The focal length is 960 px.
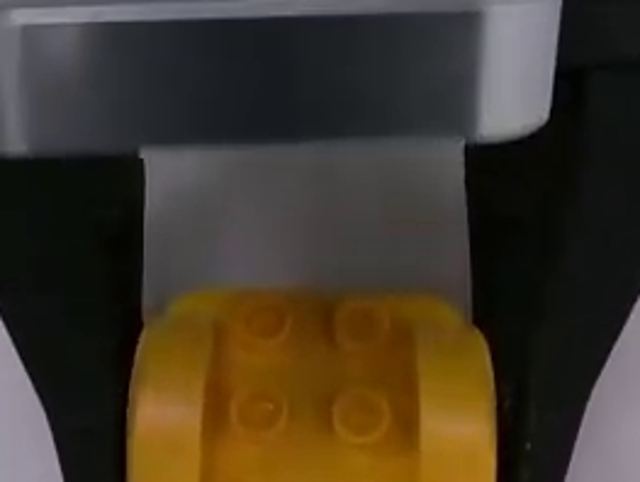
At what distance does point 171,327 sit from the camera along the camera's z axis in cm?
15.0

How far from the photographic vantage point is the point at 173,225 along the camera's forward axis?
0.194m

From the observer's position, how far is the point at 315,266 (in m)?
0.190

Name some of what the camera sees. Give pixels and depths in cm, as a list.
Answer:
- part-built car (310, 429): 14.8 cm

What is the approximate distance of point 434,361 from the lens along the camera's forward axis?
0.147 metres

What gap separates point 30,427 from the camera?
6.74 inches

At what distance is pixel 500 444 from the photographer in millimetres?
148

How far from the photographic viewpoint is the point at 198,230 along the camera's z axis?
0.194 metres

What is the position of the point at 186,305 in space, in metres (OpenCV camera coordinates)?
(-0.022, 0.011, 0.156)

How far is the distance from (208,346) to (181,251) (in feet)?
0.157

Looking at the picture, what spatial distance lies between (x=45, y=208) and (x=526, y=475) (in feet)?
0.261

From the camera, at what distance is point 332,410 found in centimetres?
14.8

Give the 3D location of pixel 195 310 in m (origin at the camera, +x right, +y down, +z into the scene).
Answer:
(-0.020, 0.011, 0.154)

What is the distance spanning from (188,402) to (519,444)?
0.162 feet
